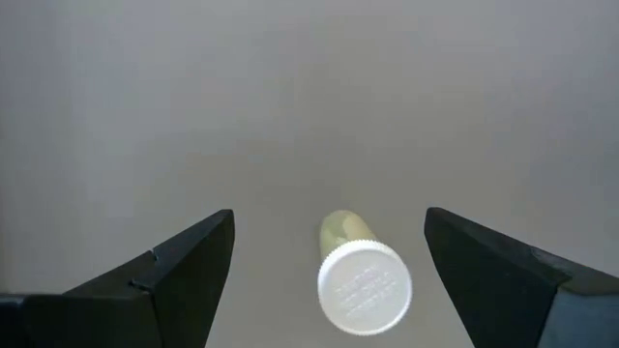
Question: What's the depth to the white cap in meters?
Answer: About 0.084 m

